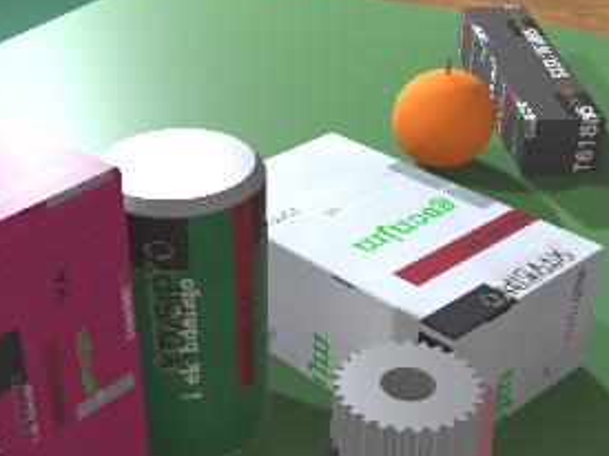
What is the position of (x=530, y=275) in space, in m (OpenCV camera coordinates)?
(0.090, 0.020, 0.434)

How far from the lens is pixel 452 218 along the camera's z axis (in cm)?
47.5

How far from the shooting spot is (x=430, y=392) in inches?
11.55

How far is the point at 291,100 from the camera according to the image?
0.747m

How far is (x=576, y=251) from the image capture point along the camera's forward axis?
45.1 centimetres

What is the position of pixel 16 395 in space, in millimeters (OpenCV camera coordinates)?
(-89, 51, 317)

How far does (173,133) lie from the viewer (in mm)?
408

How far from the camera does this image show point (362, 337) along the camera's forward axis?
435 mm

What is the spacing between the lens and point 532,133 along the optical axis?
0.632 m

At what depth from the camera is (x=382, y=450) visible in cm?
27.5
